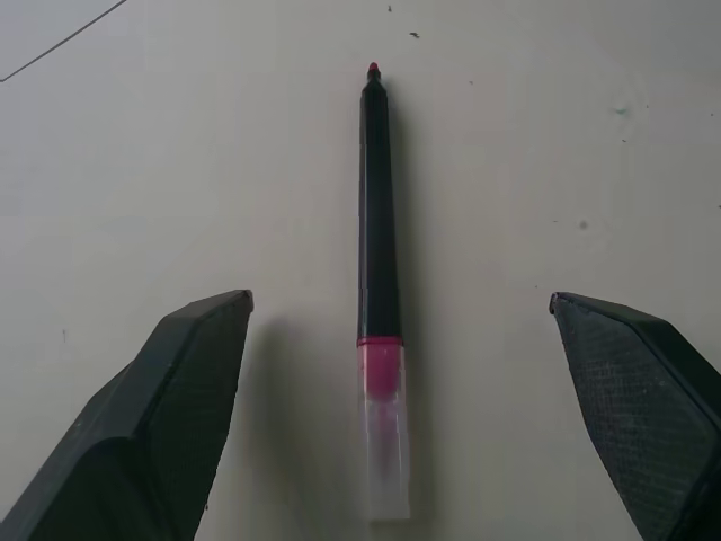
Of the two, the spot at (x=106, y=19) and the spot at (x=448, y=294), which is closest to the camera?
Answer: Of the two, the spot at (x=106, y=19) and the spot at (x=448, y=294), the one nearest the camera is the spot at (x=448, y=294).
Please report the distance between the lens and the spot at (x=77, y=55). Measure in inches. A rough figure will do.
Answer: From the viewpoint of this photo, the spot at (x=77, y=55) is 6 in away.
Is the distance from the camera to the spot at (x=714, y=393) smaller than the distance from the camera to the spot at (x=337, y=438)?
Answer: Yes.
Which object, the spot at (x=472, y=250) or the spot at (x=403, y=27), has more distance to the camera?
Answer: Of the spot at (x=472, y=250) and the spot at (x=403, y=27), the camera is farther from the spot at (x=403, y=27).
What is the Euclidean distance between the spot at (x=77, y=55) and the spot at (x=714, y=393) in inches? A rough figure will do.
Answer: The distance separating the spot at (x=77, y=55) and the spot at (x=714, y=393) is roughly 8 in.
